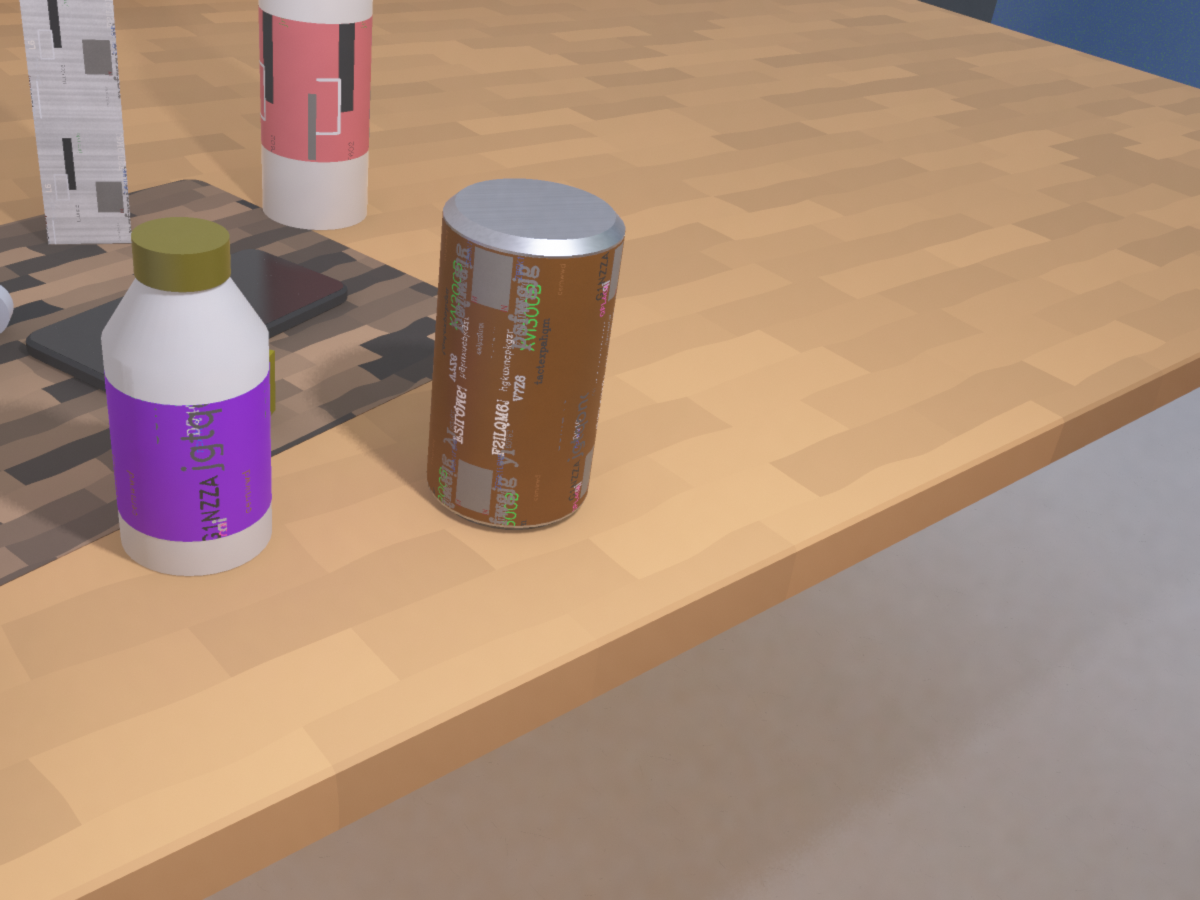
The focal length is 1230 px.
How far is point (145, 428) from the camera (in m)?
0.403
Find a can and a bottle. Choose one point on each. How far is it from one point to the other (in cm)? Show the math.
Can: at (520, 349), depth ~ 43.6 cm
Bottle: at (188, 405), depth ~ 39.8 cm
Difference across the image ~ 10.7 cm
Depth difference = 43.6 - 39.8 = 3.8 cm
Total distance = sqrt(difference across the image**2 + depth difference**2) = sqrt(10.7**2 + 3.8**2) = 11.4 cm
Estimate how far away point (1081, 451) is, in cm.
224.0
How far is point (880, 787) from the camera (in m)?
1.471
